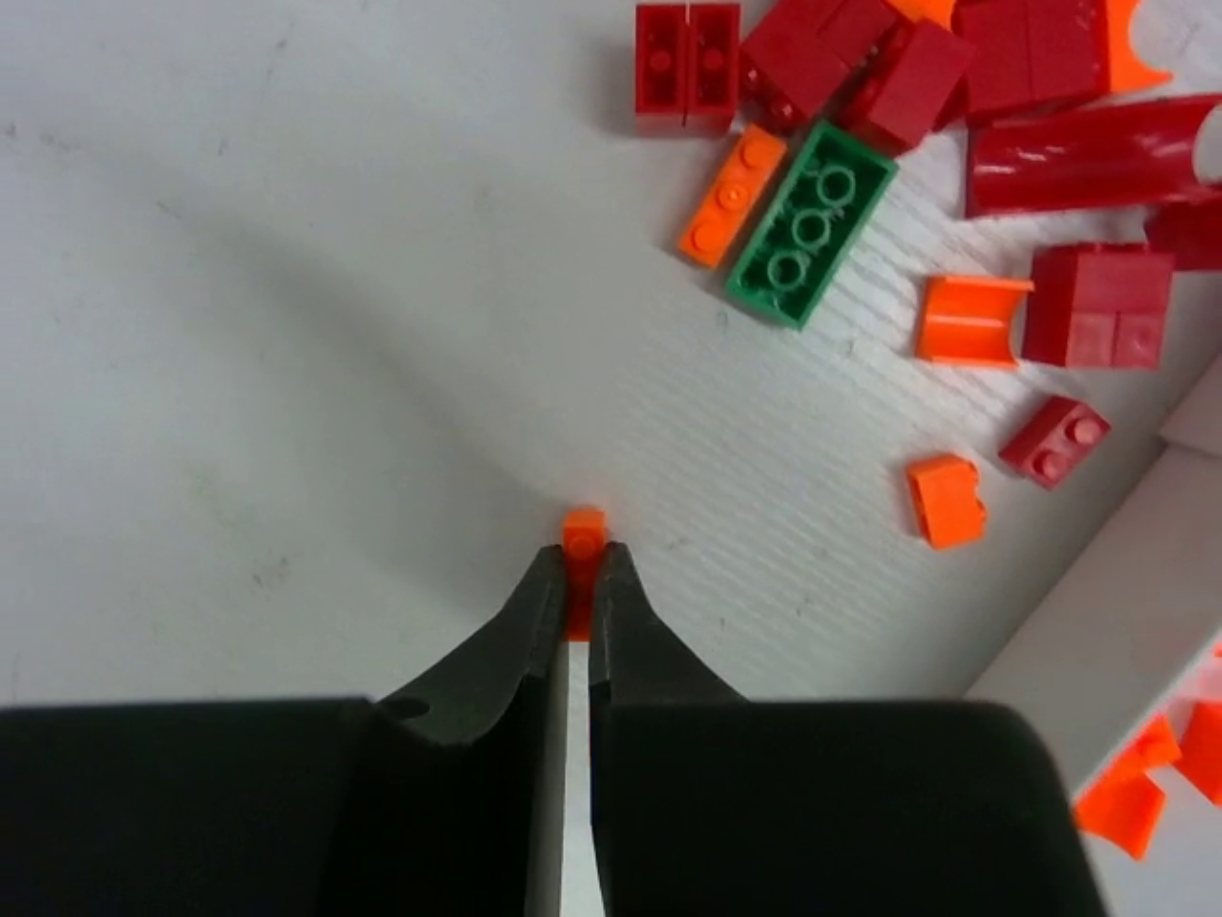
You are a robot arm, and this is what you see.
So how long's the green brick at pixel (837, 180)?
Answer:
It's about 1.2 inches long.
